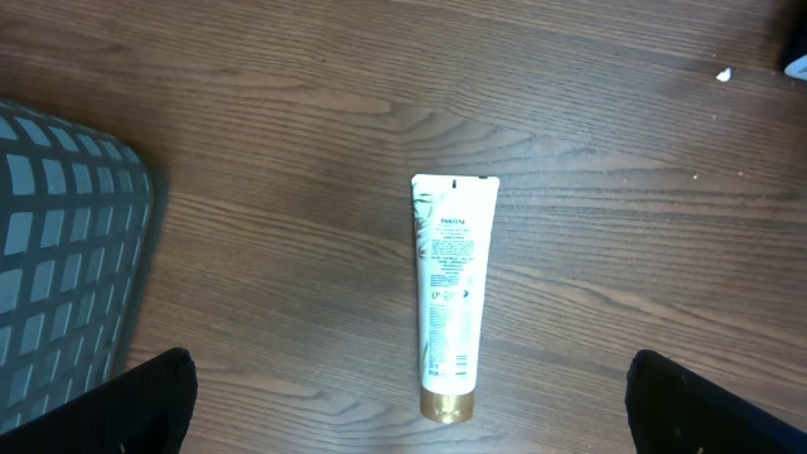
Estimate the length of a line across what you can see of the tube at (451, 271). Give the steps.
True span ≈ 21.6 cm
Edge pixels: (445, 423), (456, 177)
Apparent span = √((456 - 445)² + (423 - 177)²) = 246 px
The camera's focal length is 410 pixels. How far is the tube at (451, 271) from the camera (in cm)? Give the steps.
Distance = focal length · true span / apparent span = 410 · 21.6 / 246 = 36.0 cm
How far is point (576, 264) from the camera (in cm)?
37.6
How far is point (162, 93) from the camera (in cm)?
38.7
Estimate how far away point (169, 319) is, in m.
0.411
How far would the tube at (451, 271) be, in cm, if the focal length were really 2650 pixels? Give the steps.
Distance = focal length · true span / apparent span = 2650 · 21.6 / 246 = 232.7 cm
